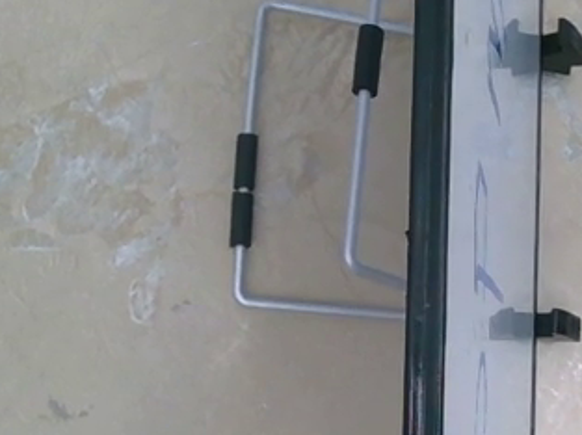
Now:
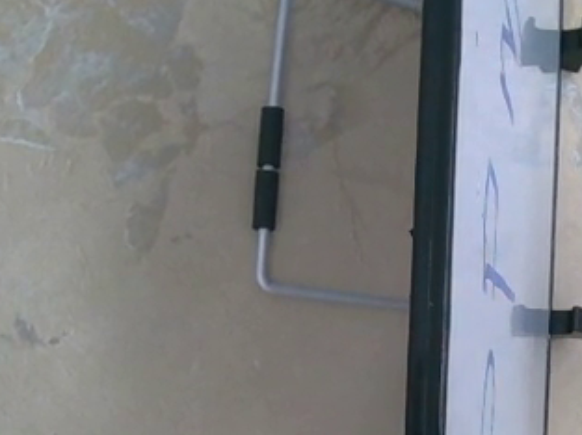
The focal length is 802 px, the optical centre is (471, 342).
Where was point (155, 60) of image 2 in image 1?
[134, 151]
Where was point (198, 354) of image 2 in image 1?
[210, 406]
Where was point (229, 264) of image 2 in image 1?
[227, 320]
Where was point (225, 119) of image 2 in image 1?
[206, 190]
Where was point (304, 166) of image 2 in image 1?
[285, 218]
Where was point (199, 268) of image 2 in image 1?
[201, 329]
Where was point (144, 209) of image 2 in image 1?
[144, 285]
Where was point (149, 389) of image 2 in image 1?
out of view
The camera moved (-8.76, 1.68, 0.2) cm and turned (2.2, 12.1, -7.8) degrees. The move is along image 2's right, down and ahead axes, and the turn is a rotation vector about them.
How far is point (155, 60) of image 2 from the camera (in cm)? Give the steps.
Same point in image 1: (134, 151)
Lens distortion: small
Without the rotation = (134, 151) rotated by (-2.2, -12.1, 7.8) degrees = (-51, 102)
Shift in x = -51 - 155 = -206 px
Pixels from centre = -51 - 471 = -522 px
Depth = (focal length * move right - pixels from centre * move ahead) / shift = (802 * (-8.76) - (-522) * 0.2) / (-206) = (-7025.52 - (-104.4)) / (-206) = -6921.12 / (-206) = 33.6 cm
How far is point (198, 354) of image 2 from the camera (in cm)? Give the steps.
Same point in image 1: (210, 406)
Lens distortion: small
Without the rotation = (210, 406) rotated by (-2.2, -12.1, 7.8) degrees = (-5, 393)
Shift in x = -5 - 198 = -203 px
Pixels from centre = -5 - 471 = -476 px
Depth = (focal length * move right - pixels from centre * move ahead) / shift = (802 * (-8.76) - (-476) * 0.2) / (-203) = (-7025.52 - (-95.2)) / (-203) = -6930.32 / (-203) = 34.1 cm
